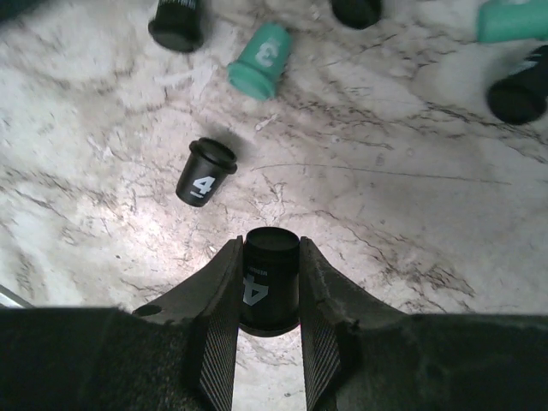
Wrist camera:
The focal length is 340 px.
Query: camera to the black capsule at (269, 295) distance pls
Answer in a sentence.
Result: Seen from the camera, the black capsule at (269, 295) lies at a depth of 14.1 cm.
Query: From the viewpoint of this shot, is point (467, 96) under 60 cm away?
Result: Yes
Query: Less than 50 cm from the camera: is that where point (437, 253) is?
Result: Yes
Query: For this image, determine the depth of point (229, 82). Answer in a sentence.
Result: From the viewpoint of this photo, point (229, 82) is 24.6 cm away.
Query: Please tell me the depth of point (261, 164) as seen from the camera. Answer in a sentence.
Result: In this image, the depth of point (261, 164) is roughly 25.3 cm.
